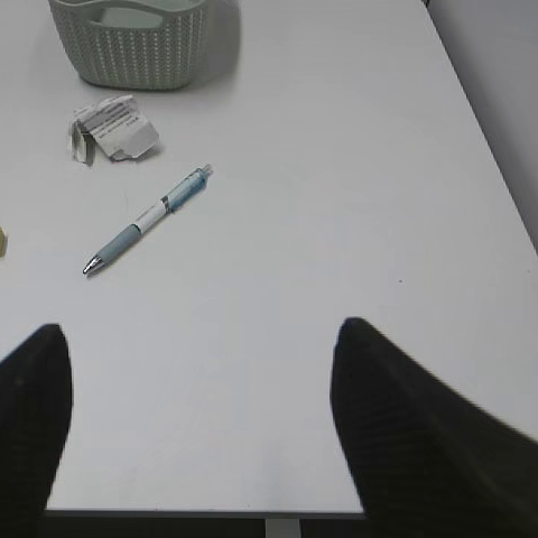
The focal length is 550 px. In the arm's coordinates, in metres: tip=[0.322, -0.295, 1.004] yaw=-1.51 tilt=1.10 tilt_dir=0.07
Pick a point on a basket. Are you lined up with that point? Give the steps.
Basket: at (122, 44)
Going straight down, the gripper lands: below the picture
Error right in the picture ~ -0.066 m
Error up in the picture ~ 0.387 m
Picture right, in the arm's axes = (cos(yaw), sin(yaw)) = (cos(-1.51), sin(-1.51)) = (0.061, -0.998)
Picture up, in the arm's axes = (-sin(yaw), cos(yaw)) = (0.998, 0.061)
Move = error right * picture right + error up * picture up = -0.066 * (0.061, -0.998) + 0.387 * (0.998, 0.061) = (0.382, 0.089) m
Goal = tip + move = (0.322, -0.295) + (0.382, 0.089) = (0.704, -0.206) m
Distance to move = sqrt(0.382**2 + 0.089**2) = 0.392 m
Lined up (within 0.02 m)? 0.392 >= 0.02, so no
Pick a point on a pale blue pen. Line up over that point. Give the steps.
Pale blue pen: at (194, 184)
Going straight down, the gripper lands: below the picture
Error right in the picture ~ -0.005 m
Error up in the picture ~ 0.268 m
Picture right, in the arm's axes = (cos(yaw), sin(yaw)) = (cos(-1.51), sin(-1.51)) = (0.061, -0.998)
Picture up, in the arm's axes = (-sin(yaw), cos(yaw)) = (0.998, 0.061)
Move = error right * picture right + error up * picture up = -0.005 * (0.061, -0.998) + 0.268 * (0.998, 0.061) = (0.267, 0.021) m
Goal = tip + move = (0.322, -0.295) + (0.267, 0.021) = (0.589, -0.274) m
Distance to move = sqrt(0.267**2 + 0.021**2) = 0.268 m
Lined up to begin with (within 0.02 m)? 0.268 >= 0.02, so no
